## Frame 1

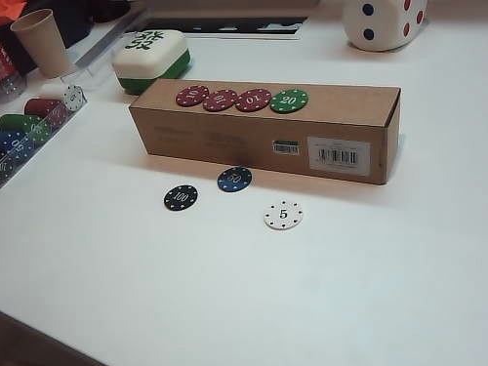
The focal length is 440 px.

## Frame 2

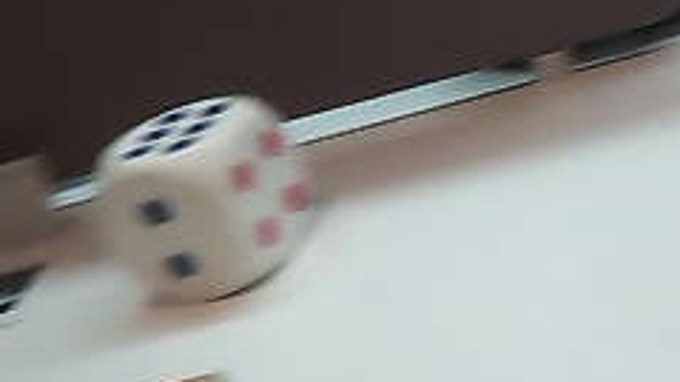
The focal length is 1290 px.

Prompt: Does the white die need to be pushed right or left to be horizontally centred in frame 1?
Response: left

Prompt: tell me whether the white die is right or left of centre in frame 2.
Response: left

